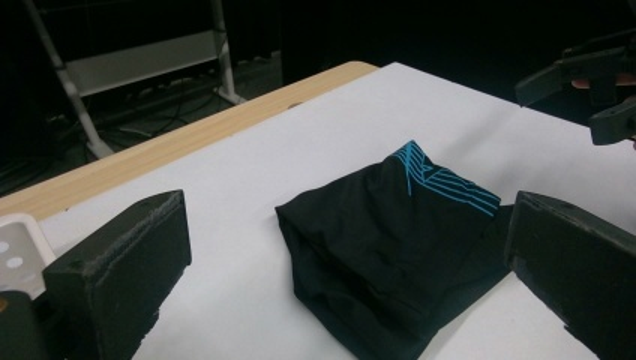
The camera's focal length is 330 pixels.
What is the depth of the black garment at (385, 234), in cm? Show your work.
Physical size ≈ 16.1 cm
Edges: (336, 181), (458, 312)
Apparent size = √((458 - 336)² + (312 - 181)²) = 179 px
Distance = focal length × physical size / apparent size = 330 × 16.1 / 179 = 29.7 cm
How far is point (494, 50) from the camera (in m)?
0.925
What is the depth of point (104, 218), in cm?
32.3
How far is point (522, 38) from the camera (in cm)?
84.9
